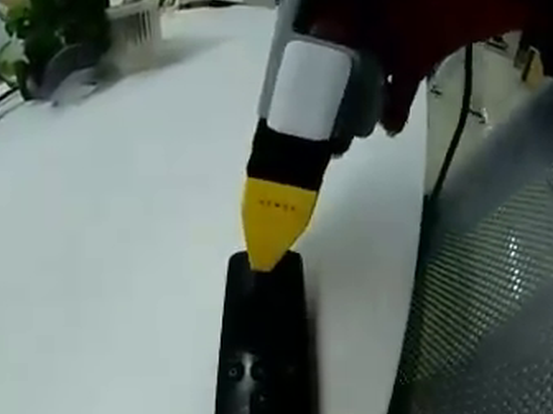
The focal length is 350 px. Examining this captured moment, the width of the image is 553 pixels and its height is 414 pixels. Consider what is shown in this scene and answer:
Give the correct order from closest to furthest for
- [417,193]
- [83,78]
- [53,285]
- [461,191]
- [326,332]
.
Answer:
1. [326,332]
2. [53,285]
3. [461,191]
4. [417,193]
5. [83,78]

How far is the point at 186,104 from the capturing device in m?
0.369

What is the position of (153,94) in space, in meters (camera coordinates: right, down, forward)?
(-0.149, -0.151, 0.408)

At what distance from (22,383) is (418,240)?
24.9cm

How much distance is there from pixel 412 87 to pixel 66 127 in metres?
0.385

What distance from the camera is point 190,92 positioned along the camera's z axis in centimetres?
39.9

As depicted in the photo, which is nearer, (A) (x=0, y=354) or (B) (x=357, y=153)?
(A) (x=0, y=354)

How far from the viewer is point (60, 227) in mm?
217

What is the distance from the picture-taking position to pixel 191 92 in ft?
1.309

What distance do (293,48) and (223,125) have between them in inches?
9.08

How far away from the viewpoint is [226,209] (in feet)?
0.731

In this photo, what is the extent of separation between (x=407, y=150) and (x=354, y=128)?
197mm

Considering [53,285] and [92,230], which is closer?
[53,285]

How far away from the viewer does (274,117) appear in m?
0.109

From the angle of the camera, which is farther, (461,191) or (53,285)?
(461,191)

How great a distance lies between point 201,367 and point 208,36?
2.384 feet

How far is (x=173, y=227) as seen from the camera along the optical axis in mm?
211

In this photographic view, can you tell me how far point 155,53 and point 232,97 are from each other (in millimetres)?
257

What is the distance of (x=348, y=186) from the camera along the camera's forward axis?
245 mm

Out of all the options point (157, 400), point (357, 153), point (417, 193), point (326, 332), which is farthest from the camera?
point (357, 153)

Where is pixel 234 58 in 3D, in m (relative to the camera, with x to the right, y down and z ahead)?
(-0.063, -0.245, 0.524)

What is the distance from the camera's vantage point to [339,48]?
3.81 inches

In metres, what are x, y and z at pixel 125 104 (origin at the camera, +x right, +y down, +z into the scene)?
(-0.180, -0.138, 0.393)
